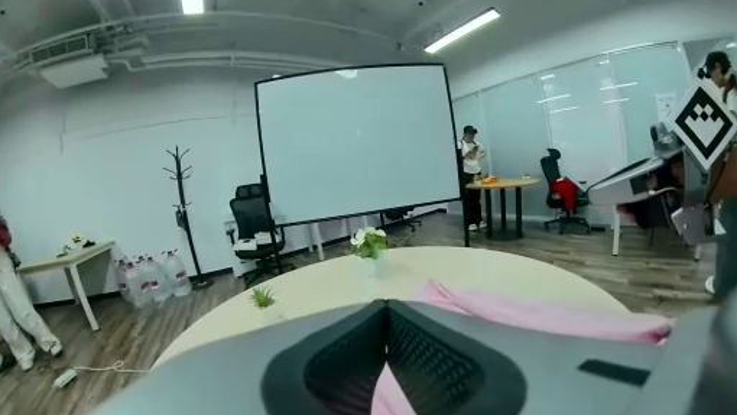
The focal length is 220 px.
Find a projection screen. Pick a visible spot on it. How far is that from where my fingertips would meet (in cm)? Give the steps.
Where the fingertips would meet: at (394, 298), depth: about 11.0 cm
Projection screen: at (350, 140), depth: about 123.8 cm
Ahead = object depth - fingertip depth = 123.8 - 11.0 = 112.8 cm
Right of the fingertips: about -18.1 cm
Down from the fingertips: about -39.4 cm
Total distance = sqrt(ahead^2 + right^2 + down^2) = sqrt(112.8^2 + (-18.1)^2 + (-39.4)^2) = 120.8 cm
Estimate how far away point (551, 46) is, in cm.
229.2
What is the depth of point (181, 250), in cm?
210.5
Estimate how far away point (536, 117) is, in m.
2.751
